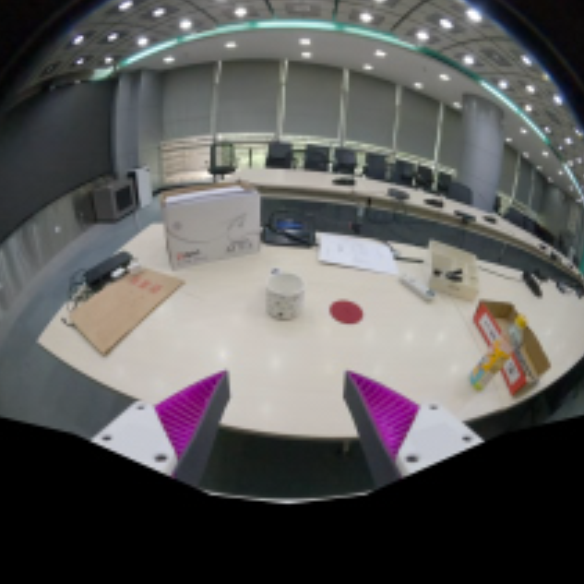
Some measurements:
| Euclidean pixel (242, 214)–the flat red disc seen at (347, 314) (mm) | 443 |
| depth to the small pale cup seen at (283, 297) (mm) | 541 |
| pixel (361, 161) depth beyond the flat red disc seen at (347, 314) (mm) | 4304 |
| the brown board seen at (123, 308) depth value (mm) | 551 |
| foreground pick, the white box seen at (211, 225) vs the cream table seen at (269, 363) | cream table |
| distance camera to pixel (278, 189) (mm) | 1868 |
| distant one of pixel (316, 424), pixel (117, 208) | pixel (117, 208) |
